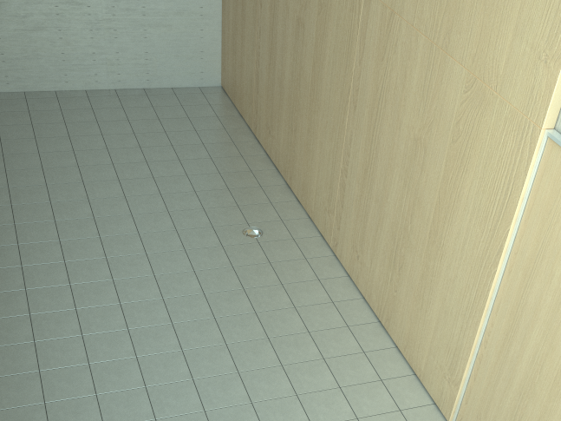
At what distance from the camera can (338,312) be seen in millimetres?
5826

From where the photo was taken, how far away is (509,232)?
4079mm

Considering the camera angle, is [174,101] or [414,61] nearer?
[414,61]

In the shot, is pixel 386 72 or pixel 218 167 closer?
pixel 386 72

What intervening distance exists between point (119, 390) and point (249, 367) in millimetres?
908

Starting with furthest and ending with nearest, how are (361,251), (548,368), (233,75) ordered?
(233,75) > (361,251) > (548,368)

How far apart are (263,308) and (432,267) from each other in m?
1.49

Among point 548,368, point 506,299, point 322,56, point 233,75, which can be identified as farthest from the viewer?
point 233,75

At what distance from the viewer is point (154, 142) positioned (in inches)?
321

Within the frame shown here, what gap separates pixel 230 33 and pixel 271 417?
5.35m

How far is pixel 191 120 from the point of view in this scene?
28.6ft

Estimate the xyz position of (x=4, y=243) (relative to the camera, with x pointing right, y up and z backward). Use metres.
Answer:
(-2.23, -0.29, -6.30)

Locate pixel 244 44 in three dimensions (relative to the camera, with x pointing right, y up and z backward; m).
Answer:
(-0.35, 1.63, -8.52)

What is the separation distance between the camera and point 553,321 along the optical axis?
3759mm

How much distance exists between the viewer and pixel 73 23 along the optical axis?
882cm

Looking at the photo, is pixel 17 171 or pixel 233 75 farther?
pixel 233 75

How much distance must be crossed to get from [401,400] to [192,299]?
72.8 inches

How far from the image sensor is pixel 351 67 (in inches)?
234

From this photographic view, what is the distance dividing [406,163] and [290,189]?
8.05ft

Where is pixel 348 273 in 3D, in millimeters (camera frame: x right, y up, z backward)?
(571, -518, -6273)

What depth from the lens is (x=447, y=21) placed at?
463 centimetres

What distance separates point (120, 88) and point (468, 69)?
222 inches

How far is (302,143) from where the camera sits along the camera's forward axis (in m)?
7.10
